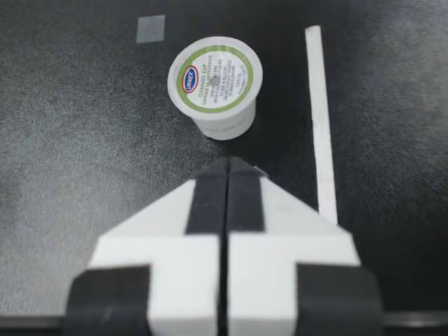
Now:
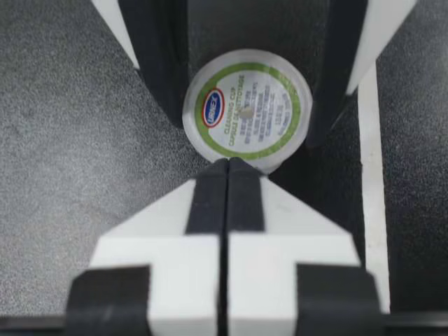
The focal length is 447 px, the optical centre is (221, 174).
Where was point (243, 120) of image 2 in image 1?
[212, 86]
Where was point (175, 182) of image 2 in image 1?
[169, 144]
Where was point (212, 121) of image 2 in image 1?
[189, 88]
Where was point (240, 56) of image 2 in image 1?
[209, 41]
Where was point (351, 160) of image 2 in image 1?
[302, 118]
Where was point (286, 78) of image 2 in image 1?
[243, 54]
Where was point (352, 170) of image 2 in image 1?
[303, 125]
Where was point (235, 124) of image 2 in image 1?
[206, 89]
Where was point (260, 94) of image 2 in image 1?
[224, 67]
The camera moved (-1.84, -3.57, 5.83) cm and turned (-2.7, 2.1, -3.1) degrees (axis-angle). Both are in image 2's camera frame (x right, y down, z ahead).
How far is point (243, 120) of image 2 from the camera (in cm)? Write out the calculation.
Match in image 1: (212, 86)
Lens distortion: small
With the camera's turn undone = (212, 86) rotated by (2.7, -2.1, 3.1) degrees = (201, 63)
Shift in y = 63 - 120 = -57 px
Pixels from centre = 63 - 174 = -111 px
Depth = (focal length * move down - pixels from centre * move ahead) / shift = (447 * (-3.57) - (-111) * 5.83) / (-57) = (-1595.79 - (-647.13)) / (-57) = -948.66 / (-57) = 16.6 cm
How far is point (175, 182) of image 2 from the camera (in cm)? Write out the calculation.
Match in image 1: (169, 144)
Lens distortion: small
With the camera's turn undone = (169, 144) rotated by (2.7, -2.1, 3.1) degrees = (154, 119)
Shift in y = 119 - 182 = -63 px
Pixels from centre = 119 - 174 = -55 px
Depth = (focal length * move down - pixels from centre * move ahead) / shift = (447 * (-3.57) - (-55) * 5.83) / (-63) = (-1595.79 - (-320.65)) / (-63) = -1275.14 / (-63) = 20.2 cm
